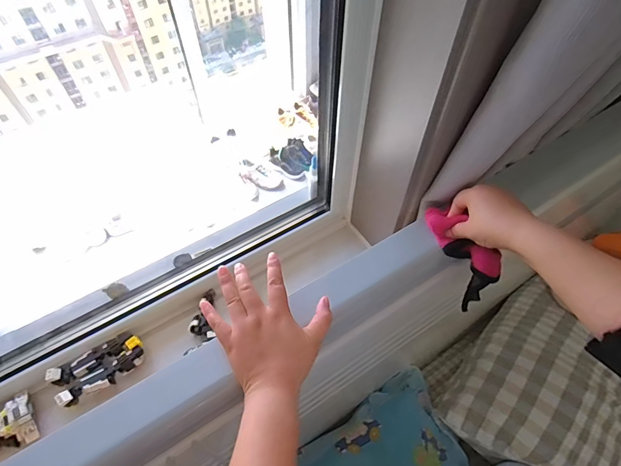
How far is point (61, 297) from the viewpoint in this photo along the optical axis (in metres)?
1.724

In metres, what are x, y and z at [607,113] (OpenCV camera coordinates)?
(0.785, -0.317, 1.010)

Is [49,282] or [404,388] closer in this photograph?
[404,388]

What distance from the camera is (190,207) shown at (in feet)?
6.488

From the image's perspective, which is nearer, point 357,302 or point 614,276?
point 614,276

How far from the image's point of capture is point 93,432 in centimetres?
48.2

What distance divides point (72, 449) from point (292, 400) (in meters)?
0.298

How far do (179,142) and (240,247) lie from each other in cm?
169.8

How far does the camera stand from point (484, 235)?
1.469ft

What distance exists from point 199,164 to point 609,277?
79.72 inches

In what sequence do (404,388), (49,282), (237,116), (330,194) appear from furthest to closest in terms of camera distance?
(237,116), (49,282), (404,388), (330,194)

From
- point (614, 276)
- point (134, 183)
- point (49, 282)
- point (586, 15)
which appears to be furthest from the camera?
point (134, 183)

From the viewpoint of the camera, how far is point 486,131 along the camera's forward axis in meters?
0.438

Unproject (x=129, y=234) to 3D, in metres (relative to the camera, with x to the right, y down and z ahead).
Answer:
(-0.902, 0.005, 1.873)

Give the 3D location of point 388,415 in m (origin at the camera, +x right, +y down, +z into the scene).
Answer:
(0.159, 0.372, 0.774)

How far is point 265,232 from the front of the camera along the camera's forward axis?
0.764 metres

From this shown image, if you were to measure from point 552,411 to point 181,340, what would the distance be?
0.697 meters

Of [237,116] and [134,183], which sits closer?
[134,183]

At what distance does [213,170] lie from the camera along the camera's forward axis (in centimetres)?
208.4

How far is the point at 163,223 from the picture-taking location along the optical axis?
6.285 feet

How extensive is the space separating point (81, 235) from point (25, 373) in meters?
1.463

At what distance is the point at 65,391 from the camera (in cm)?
54.5

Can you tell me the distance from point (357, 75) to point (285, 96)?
76.52 inches
